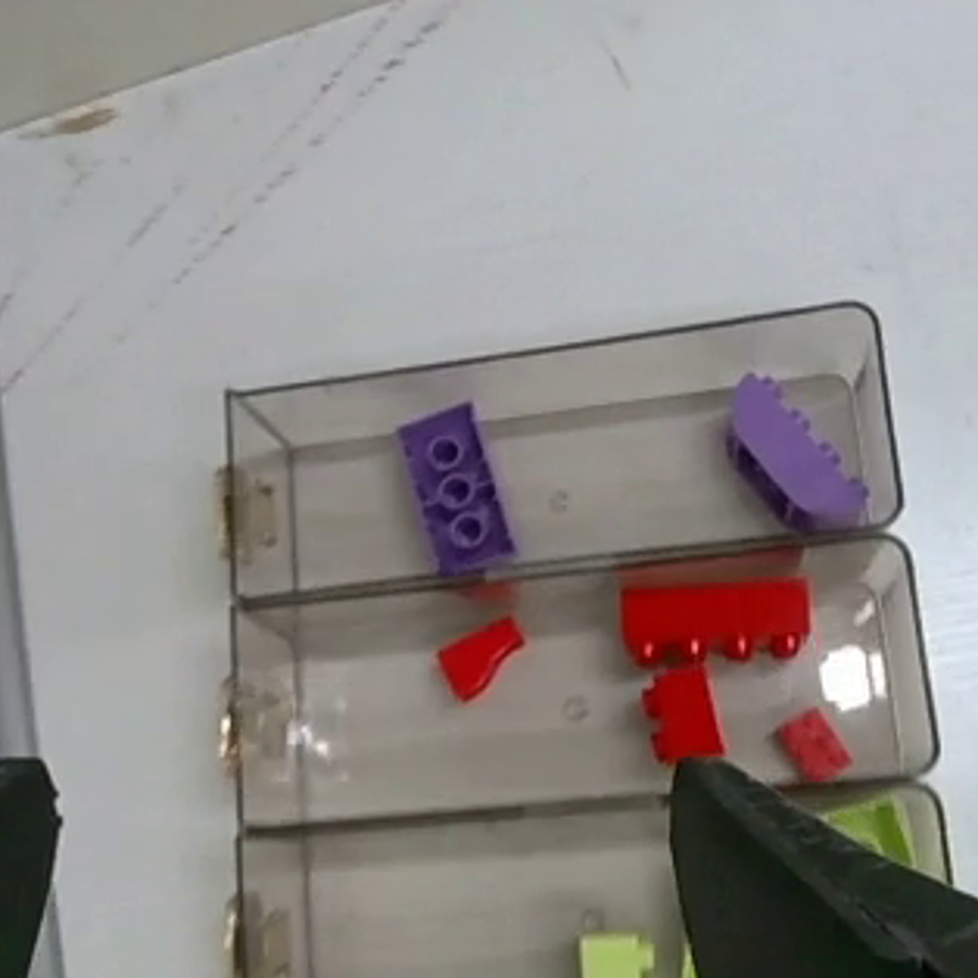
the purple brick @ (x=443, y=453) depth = 47.3cm.
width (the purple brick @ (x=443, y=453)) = 3.0cm.
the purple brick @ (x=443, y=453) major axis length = 6.2cm.
